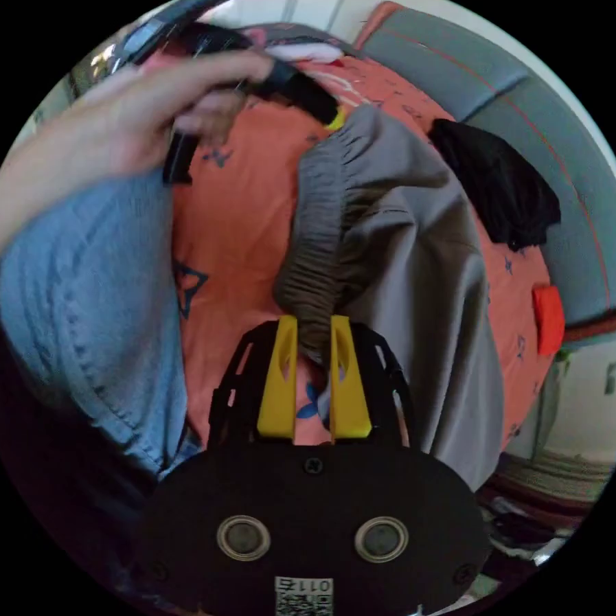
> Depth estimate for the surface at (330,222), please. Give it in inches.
roughly 8.8 in
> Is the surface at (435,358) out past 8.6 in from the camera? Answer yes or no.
no
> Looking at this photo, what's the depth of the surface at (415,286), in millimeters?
roughly 188 mm
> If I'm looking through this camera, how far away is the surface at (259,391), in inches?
roughly 2.7 in
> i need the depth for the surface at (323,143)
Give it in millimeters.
roughly 212 mm
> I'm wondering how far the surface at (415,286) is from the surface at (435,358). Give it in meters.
roughly 0.078 m
